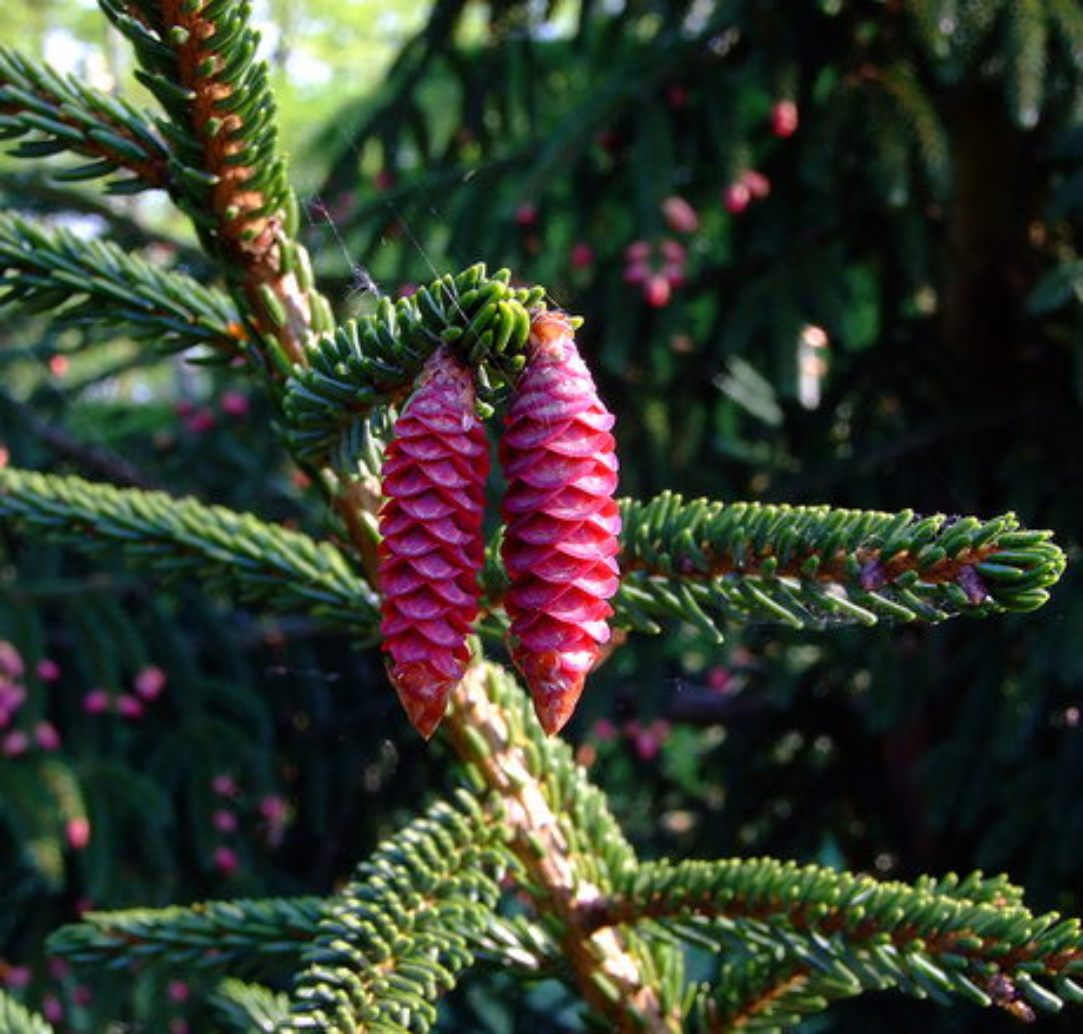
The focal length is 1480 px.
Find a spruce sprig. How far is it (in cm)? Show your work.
Position in the image: (196, 933)
Edge pixels: (50, 943), (319, 926)
Span in pixels = sqrt((319 - 50)**2 + (943 - 926)**2) = 270 px
Physical span ~ 4.0 cm
Depth = focal length * physical span / span in pixels = 1480 * 4.0 / 270 = 21.9 cm
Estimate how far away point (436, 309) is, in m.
0.15
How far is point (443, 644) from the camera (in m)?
0.16
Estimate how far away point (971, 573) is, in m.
0.16
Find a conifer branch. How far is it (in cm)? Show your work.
Position in the image: (815, 564)
Edge pixels: (486, 564), (1060, 568)
Span in pixels = sqrt((1060 - 486)**2 + (568 - 564)**2) = 574 px
Physical span ~ 6.9 cm
Depth = focal length * physical span / span in pixels = 1480 * 6.9 / 574 = 17.8 cm
